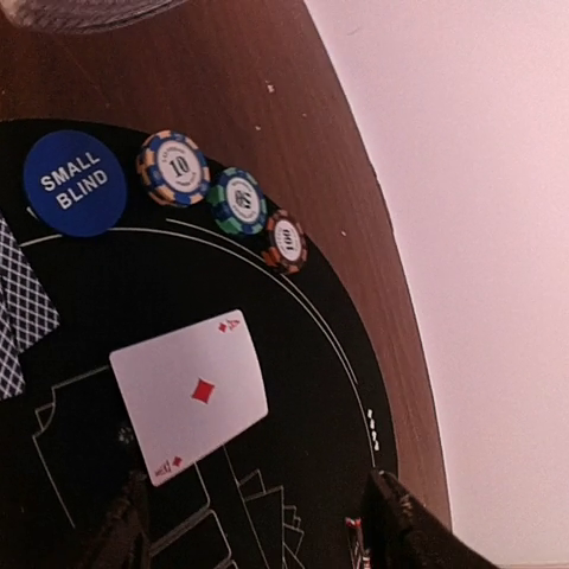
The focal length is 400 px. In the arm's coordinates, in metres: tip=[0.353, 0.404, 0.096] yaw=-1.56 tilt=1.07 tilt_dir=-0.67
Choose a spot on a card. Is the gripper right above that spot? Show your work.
Card: pixel (190, 382)
Going straight down, the gripper lands at: (107, 464)
Offset right in the picture: about 0.042 m
Offset up in the picture: about 0.038 m
Picture right, in the arm's axes = (cos(yaw), sin(yaw)) = (cos(-1.56), sin(-1.56)) = (0.011, -1.000)
Picture up, in the arm's axes = (-sin(yaw), cos(yaw)) = (1.000, 0.011)
Move = offset right * picture right + offset up * picture up = 0.042 * (0.011, -1.000) + 0.038 * (1.000, 0.011) = (0.038, -0.042) m
Target = tip + move = (0.353, 0.404) + (0.038, -0.042) = (0.391, 0.362) m
Distance to move = sqrt(0.038^2 + (-0.042)^2) = 0.057 m
Lined up (within 0.02 m)? 0.057 >= 0.02, so no
